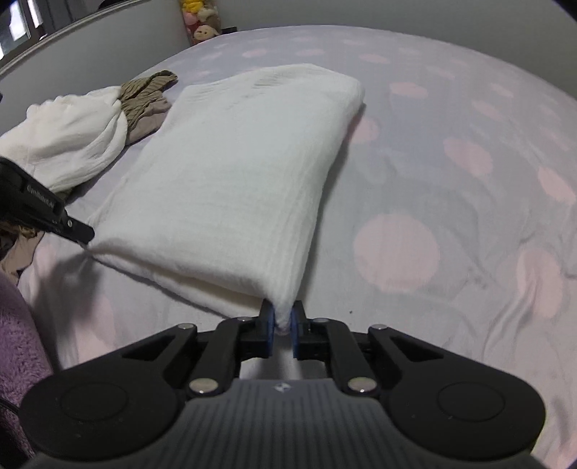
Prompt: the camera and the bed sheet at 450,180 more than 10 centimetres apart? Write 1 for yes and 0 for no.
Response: 1

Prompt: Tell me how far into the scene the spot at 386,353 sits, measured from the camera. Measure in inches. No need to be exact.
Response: Around 3 inches.

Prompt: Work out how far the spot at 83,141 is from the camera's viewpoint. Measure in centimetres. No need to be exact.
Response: Around 31 centimetres.

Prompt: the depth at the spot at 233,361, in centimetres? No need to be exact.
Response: It's about 7 centimetres away.

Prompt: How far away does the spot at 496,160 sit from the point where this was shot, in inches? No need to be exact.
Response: It's about 10 inches away.

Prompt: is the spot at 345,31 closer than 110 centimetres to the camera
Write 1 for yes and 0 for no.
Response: 1

